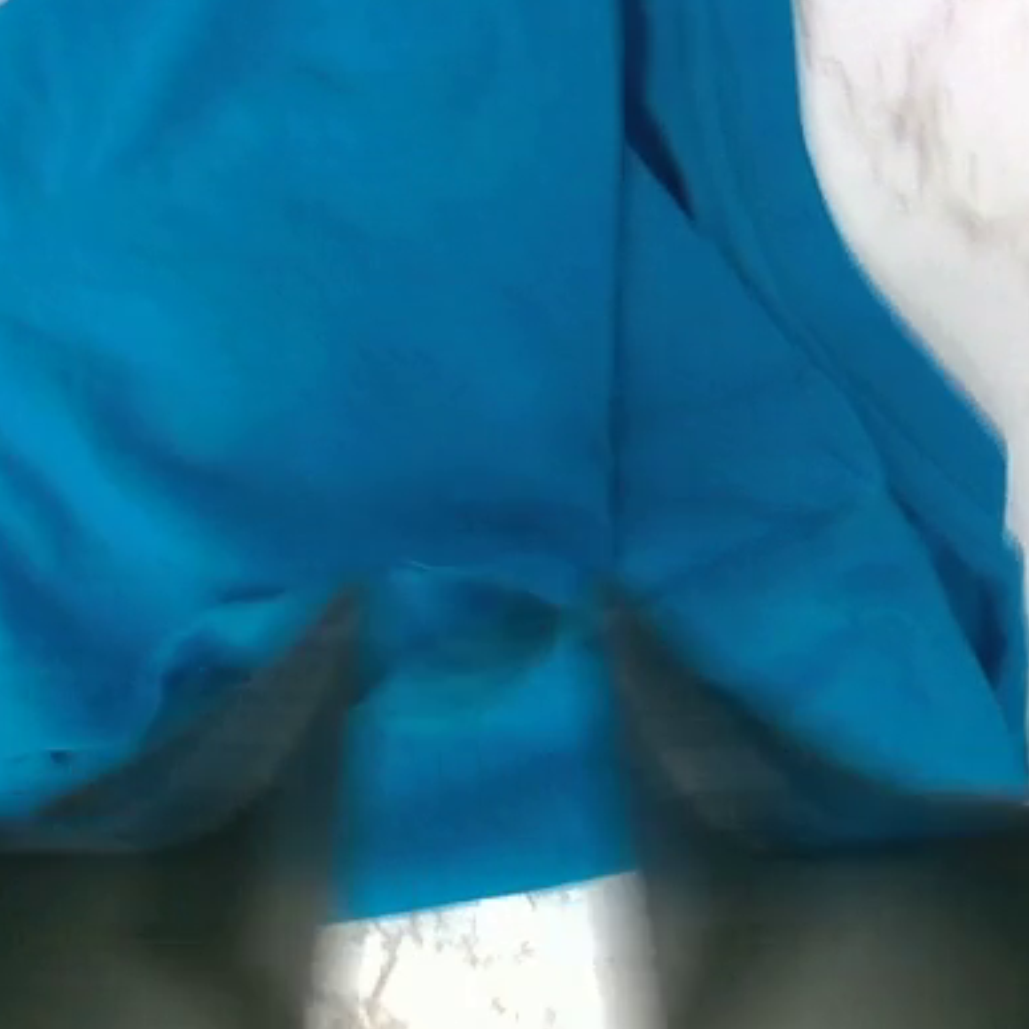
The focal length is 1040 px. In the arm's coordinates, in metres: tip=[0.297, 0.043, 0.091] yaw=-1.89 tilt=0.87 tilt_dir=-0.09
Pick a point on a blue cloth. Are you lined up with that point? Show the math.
Blue cloth: pixel (357, 227)
Where the gripper would land if it went straight down: (560, 553)
Error right in the picture ~ -0.043 m
Error up in the picture ~ 0.068 m
Picture right, in the arm's axes = (cos(yaw), sin(yaw)) = (cos(-1.89), sin(-1.89)) = (-0.314, -0.949)
Picture up, in the arm's axes = (-sin(yaw), cos(yaw)) = (0.949, -0.314)
Move = error right * picture right + error up * picture up = -0.043 * (-0.314, -0.949) + 0.068 * (0.949, -0.314) = (0.078, 0.019) m
Goal = tip + move = (0.297, 0.043) + (0.078, 0.019) = (0.375, 0.062) m
Length of the move = sqrt(0.078**2 + 0.019**2) = 0.080 m
Lined up (within 0.02 m)? 0.080 >= 0.02, so no
